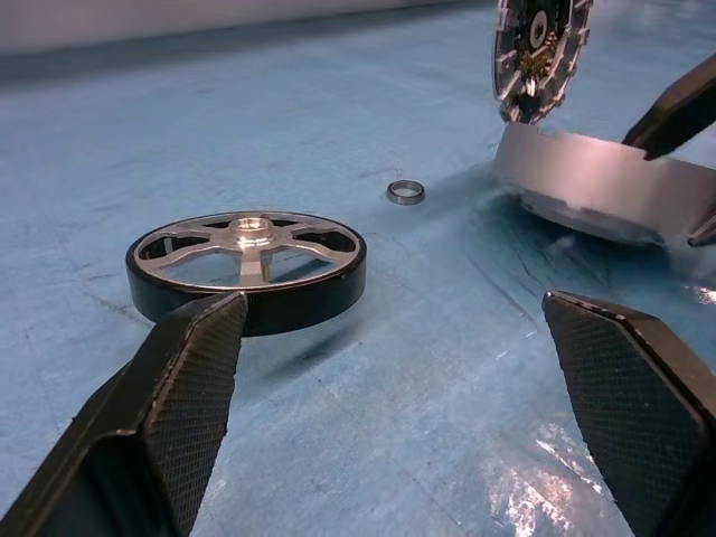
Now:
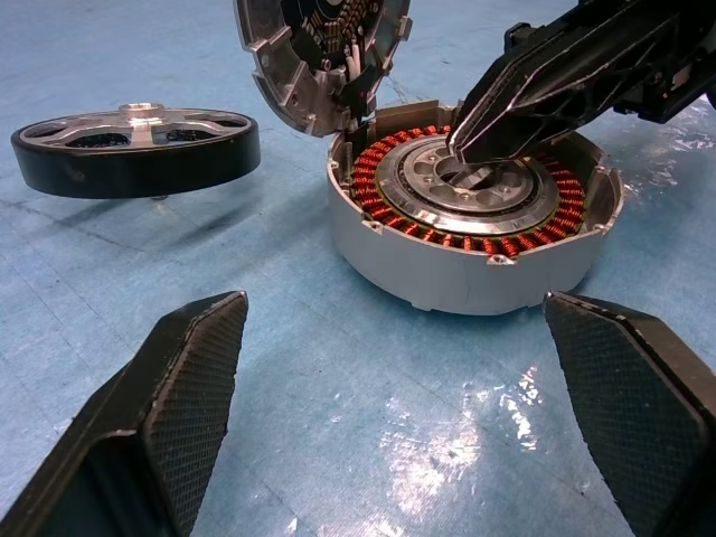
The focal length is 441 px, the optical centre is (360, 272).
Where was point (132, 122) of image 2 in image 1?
[241, 243]
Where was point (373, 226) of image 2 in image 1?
moved
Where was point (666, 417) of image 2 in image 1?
on the gripper
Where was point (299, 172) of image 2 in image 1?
[402, 291]
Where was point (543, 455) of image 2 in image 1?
out of view
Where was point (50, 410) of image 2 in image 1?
out of view
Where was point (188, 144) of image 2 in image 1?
[299, 284]
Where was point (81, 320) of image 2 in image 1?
hidden
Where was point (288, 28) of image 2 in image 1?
moved
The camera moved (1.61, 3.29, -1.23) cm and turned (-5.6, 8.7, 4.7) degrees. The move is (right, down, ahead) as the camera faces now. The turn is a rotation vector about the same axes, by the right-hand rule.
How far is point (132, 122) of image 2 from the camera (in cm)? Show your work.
Same point in image 1: (241, 243)
Lens distortion: small
Without the rotation = (241, 243) rotated by (5.6, -8.7, -4.7) degrees = (160, 210)
Disparity in y = 210 - 122 = 88 px
Pixels from centre = 210 - 272 = -62 px
Depth = (focal length * move down - pixels from centre * move ahead) / disparity = (441 * 3.29 - (-62) * (-1.23)) / 88 = (1450.89 - 76.26) / 88 = 1374.63 / 88 = 15.6 cm
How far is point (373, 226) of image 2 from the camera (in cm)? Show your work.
Same point in image 1: it moved, so can't triangulate
Depth by eye: about 12.1 cm
